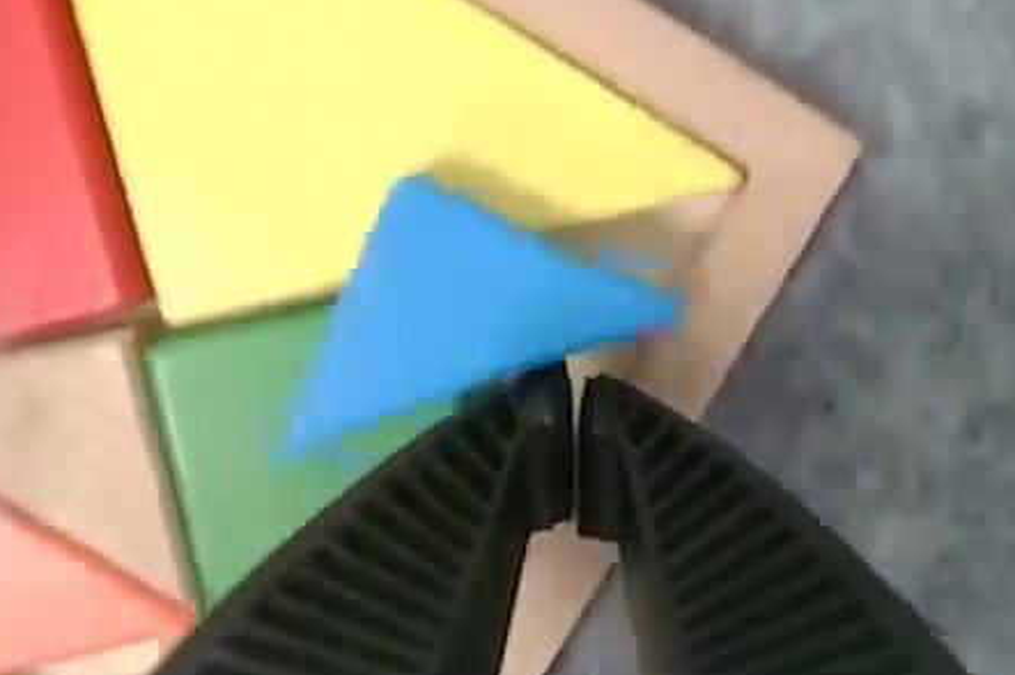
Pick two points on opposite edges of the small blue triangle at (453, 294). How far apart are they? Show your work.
Physical span ~ 2.4 cm
Edge pixels: (411, 177), (485, 382)
Span in pixels = sqrt((485 - 411)**2 + (382 - 177)**2) = 218 px
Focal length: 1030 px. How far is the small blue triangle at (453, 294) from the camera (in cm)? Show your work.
Depth = focal length * physical span / span in pixels = 1030 * 2.4 / 218 = 11.3 cm
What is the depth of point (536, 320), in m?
0.116
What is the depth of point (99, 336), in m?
0.116
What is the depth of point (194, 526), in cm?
11.8
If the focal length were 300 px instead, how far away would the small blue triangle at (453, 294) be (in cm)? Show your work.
Depth = focal length * physical span / span in pixels = 300 * 2.4 / 218 = 3.3 cm
